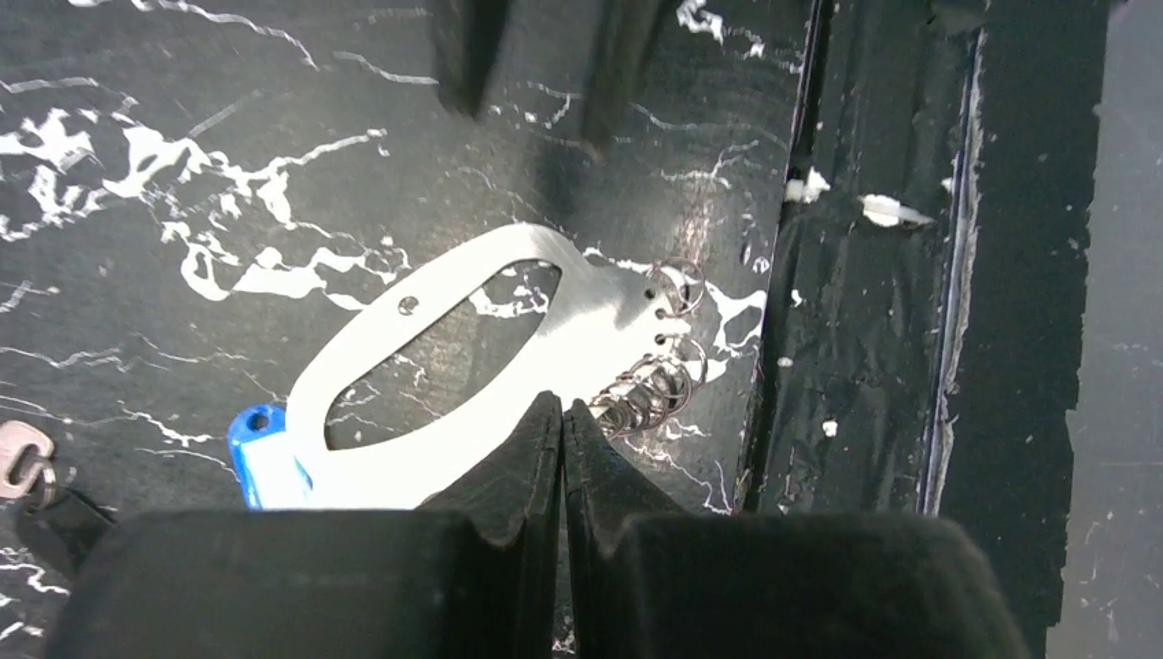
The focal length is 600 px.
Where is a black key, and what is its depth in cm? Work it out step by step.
Pixel: (62, 529)
Edges: (36, 556), (81, 495)
Size in the image = sqrt((81 - 36)**2 + (556 - 495)**2) = 76 px
Real size ~ 2.4 cm
Distance = focal length * real size / size in the image = 600 * 2.4 / 76 = 18.9 cm
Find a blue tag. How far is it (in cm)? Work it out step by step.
Pixel: (276, 481)
Edges: (236, 470), (291, 453)
Size in the image = sqrt((291 - 236)**2 + (470 - 453)**2) = 58 px
Real size ~ 1.9 cm
Distance = focal length * real size / size in the image = 600 * 1.9 / 58 = 19.7 cm
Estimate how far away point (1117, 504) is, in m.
0.225
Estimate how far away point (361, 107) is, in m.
0.227
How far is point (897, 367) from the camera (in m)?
0.229
